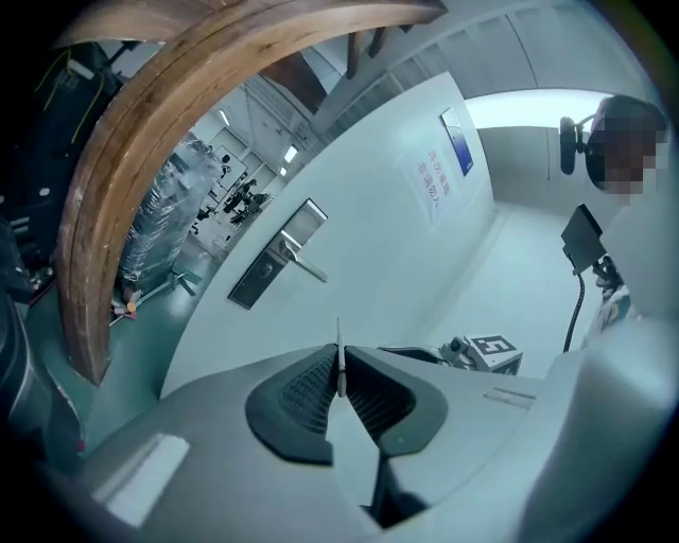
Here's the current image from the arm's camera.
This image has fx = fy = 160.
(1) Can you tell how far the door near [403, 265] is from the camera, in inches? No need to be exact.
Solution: about 22 in
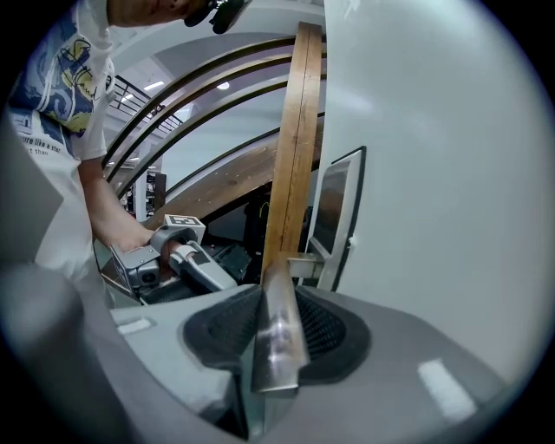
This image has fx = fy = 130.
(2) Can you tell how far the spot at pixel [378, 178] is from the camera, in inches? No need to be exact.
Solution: about 3 in
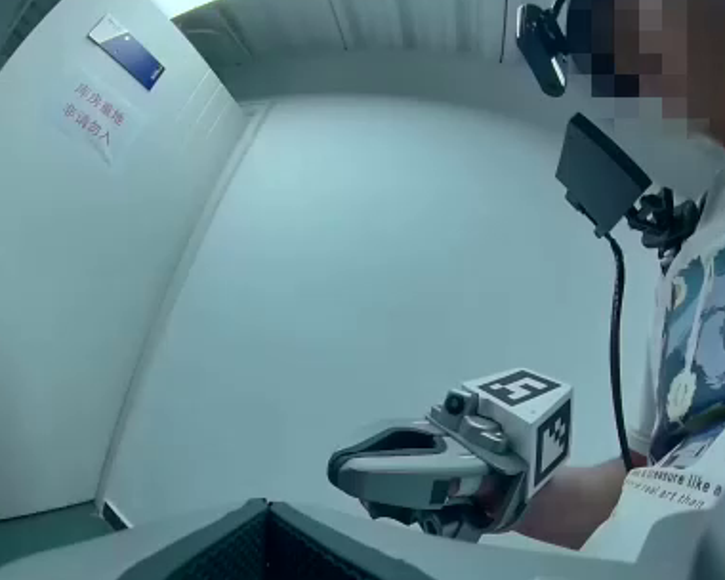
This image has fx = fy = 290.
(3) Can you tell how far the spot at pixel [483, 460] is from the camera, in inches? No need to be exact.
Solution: about 8 in
